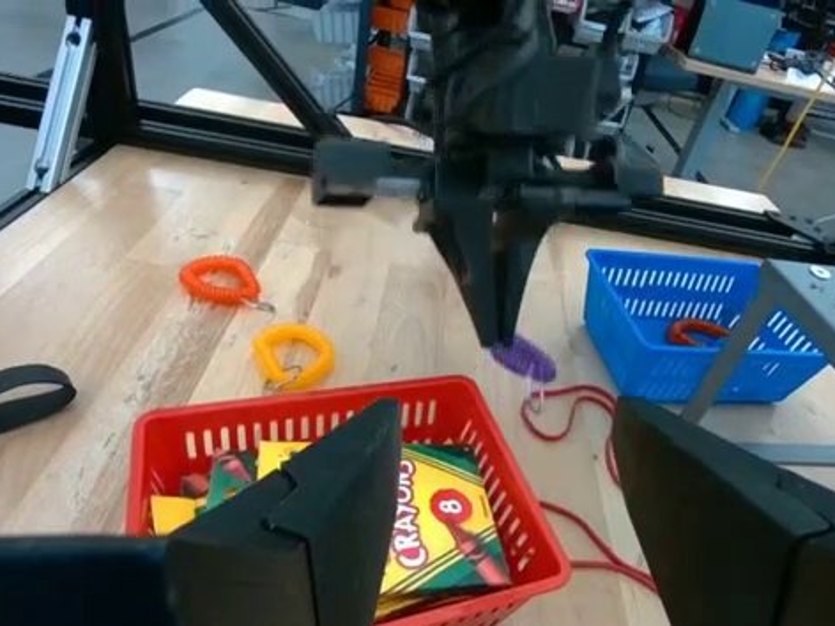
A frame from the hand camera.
Input: In gripper-forward terms, how far away is the yellow coil at column 291, row 356 from the tips?
Output: ~23.2 cm
Input: Which direction along each gripper axis, and how far, to get the fingertips on the yellow crayon box at column 421, row 515?
Output: Left 2.2 cm, down 10.0 cm, forward 9.4 cm
Input: Measure the gap from the fingertips to the orange coil at column 222, row 278.
Output: ~34.9 cm
